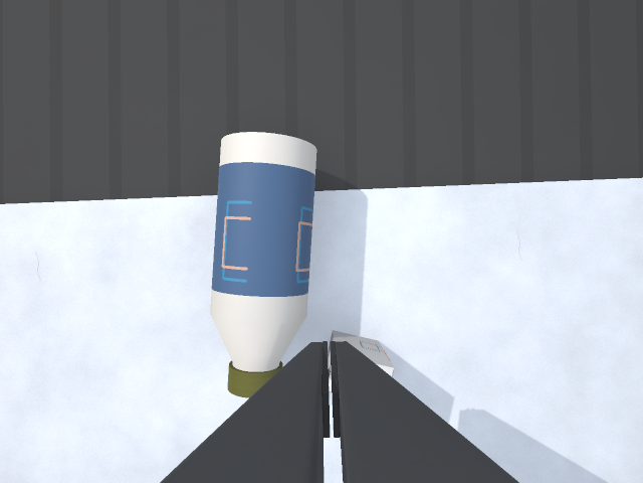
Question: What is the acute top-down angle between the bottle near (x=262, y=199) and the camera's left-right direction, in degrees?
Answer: 86 degrees

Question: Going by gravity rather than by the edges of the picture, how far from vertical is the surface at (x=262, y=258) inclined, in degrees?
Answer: 81 degrees

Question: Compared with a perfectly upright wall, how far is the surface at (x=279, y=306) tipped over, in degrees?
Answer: 59 degrees

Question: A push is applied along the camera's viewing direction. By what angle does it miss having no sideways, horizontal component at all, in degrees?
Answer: 1 degree

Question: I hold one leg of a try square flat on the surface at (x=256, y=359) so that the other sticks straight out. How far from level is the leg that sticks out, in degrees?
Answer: 61 degrees

